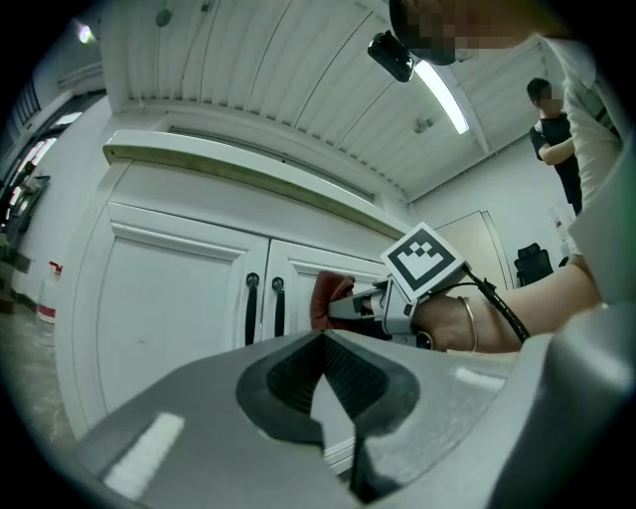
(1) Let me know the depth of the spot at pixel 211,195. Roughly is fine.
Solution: 0.2 m.
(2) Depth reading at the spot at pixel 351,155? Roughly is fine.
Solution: 2.2 m.
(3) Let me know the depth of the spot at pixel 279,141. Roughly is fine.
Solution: 1.7 m.
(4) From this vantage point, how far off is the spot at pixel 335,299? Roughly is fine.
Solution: 0.2 m.
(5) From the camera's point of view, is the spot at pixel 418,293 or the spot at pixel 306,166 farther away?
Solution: The spot at pixel 306,166.
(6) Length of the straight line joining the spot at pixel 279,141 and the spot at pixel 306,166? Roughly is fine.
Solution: 0.5 m.
